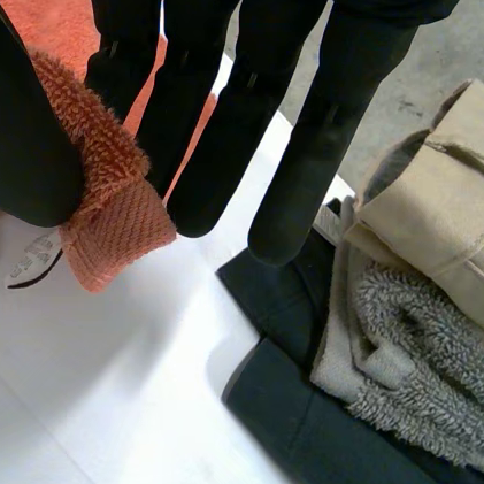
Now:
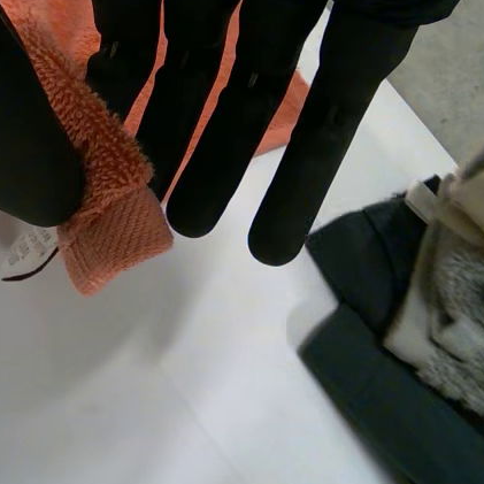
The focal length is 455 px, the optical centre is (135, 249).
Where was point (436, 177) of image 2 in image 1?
[336, 200]
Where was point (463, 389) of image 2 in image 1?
[394, 418]
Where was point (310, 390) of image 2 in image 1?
[240, 441]
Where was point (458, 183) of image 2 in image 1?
[360, 203]
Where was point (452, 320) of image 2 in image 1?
[374, 346]
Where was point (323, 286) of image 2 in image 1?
[242, 321]
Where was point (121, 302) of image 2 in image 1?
[8, 369]
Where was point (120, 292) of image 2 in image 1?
[6, 356]
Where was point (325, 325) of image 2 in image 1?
[249, 362]
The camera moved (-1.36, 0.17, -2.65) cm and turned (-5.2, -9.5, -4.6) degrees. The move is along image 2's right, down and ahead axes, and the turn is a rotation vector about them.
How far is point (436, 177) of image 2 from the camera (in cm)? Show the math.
Match in image 1: (336, 200)
Lens distortion: small
Without the rotation = (336, 200) rotated by (5.2, 9.5, 4.6) degrees = (443, 172)
Disparity in x = 443 - 436 = 7 px, too small to triangulate
Estimated depth ≈ 33.9 cm
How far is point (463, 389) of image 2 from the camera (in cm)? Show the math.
Match in image 1: (394, 418)
Lens distortion: too large to triangulate
Estimated depth ≈ 20.5 cm
